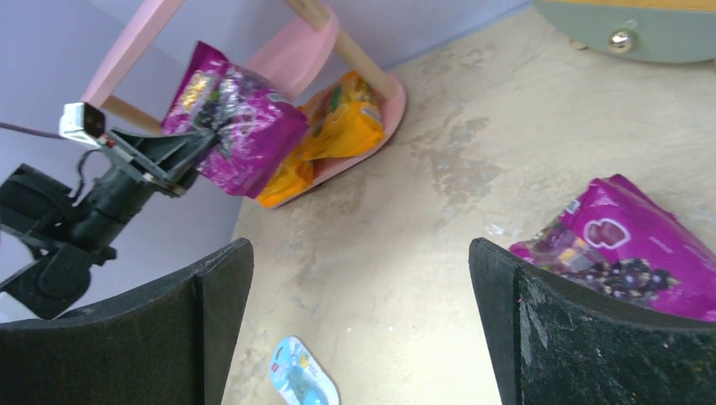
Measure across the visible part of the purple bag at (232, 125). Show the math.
Physical size ~ 16.5 cm
Edges: (181, 84), (280, 163)
Apparent size = sqrt((280 - 181)**2 + (163 - 84)**2) = 127 px
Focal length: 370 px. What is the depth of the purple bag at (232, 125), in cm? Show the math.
Depth = focal length * physical size / apparent size = 370 * 16.5 / 127 = 48.1 cm
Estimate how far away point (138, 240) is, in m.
0.720
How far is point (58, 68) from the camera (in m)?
0.657
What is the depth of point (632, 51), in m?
0.372
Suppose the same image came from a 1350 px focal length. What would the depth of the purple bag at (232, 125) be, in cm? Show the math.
Depth = focal length * physical size / apparent size = 1350 * 16.5 / 127 = 175.4 cm
